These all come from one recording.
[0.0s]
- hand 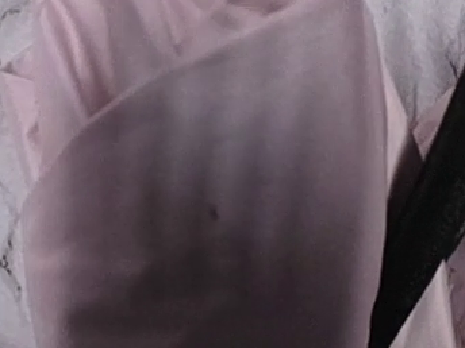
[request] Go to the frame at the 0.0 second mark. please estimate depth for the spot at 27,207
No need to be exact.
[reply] Around 8 centimeters.
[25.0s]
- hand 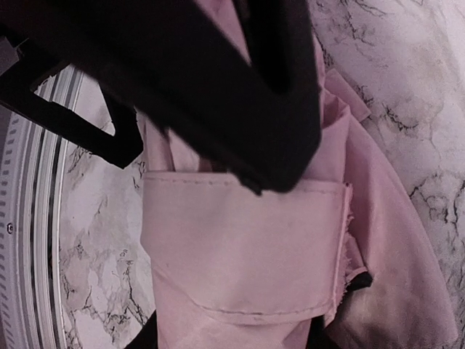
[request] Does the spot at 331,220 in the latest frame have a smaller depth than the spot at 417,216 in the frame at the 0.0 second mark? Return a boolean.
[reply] True
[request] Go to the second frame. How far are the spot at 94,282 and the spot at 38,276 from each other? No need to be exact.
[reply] Around 7 centimeters.
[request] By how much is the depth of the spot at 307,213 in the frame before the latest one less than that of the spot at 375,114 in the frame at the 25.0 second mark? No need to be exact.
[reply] 3 centimeters.
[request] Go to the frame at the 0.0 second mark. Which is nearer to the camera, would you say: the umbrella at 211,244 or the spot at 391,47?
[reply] The umbrella at 211,244.
